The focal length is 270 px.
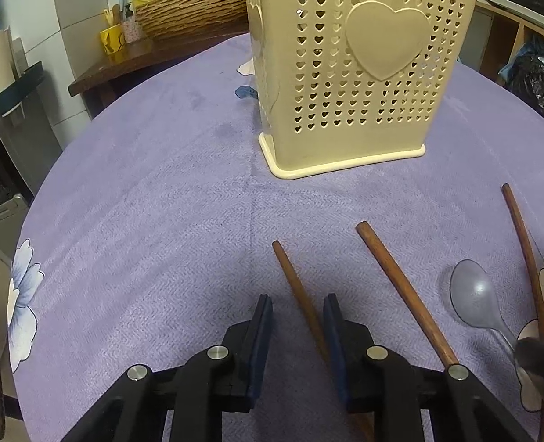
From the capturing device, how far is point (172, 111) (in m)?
0.26

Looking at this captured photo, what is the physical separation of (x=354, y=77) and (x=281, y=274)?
0.12 metres

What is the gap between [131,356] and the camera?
0.372ft

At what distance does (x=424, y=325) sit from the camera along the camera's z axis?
0.363 feet

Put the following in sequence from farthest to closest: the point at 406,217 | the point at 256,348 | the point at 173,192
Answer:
the point at 173,192 → the point at 406,217 → the point at 256,348

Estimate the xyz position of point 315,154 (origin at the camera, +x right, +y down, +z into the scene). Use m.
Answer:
(0.029, -0.045, 0.177)

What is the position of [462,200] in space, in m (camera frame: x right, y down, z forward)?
(0.140, -0.017, 0.164)

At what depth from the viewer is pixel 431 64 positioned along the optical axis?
130mm

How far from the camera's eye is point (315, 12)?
9.8cm

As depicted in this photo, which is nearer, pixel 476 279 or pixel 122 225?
pixel 476 279

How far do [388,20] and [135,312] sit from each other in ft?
0.68

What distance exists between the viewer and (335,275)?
0.14 meters

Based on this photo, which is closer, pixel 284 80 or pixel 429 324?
pixel 429 324

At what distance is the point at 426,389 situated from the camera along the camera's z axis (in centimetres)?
5.7

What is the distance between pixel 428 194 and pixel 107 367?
231 millimetres

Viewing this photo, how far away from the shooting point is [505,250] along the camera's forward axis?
0.13m

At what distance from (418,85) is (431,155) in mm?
74

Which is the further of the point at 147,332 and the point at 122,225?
the point at 122,225

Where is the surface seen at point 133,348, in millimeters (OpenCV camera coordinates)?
(-74, 65, 116)

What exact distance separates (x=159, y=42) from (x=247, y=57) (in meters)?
0.48

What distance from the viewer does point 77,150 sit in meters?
0.25

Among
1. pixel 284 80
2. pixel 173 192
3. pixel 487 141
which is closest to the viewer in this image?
pixel 284 80

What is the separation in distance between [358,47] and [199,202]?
13.5 cm
